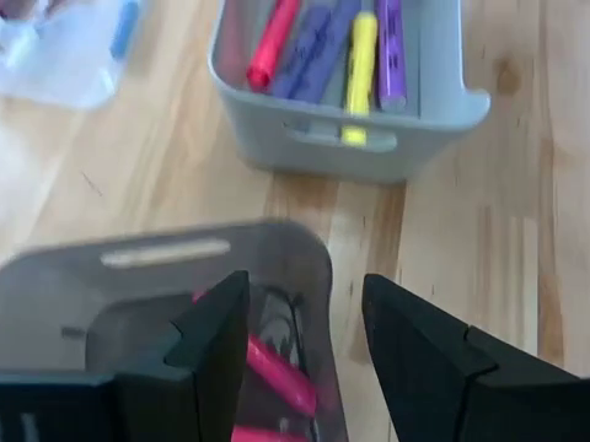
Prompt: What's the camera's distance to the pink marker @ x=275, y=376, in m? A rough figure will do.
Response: 0.21 m

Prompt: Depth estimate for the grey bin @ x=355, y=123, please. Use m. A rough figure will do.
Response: 0.19 m

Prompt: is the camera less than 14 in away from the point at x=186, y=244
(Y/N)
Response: Y

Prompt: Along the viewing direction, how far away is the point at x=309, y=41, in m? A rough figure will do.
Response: 0.28 m

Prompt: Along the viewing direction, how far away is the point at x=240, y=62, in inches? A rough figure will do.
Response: 11 in

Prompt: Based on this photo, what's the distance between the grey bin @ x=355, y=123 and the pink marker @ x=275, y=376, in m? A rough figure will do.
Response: 0.14 m

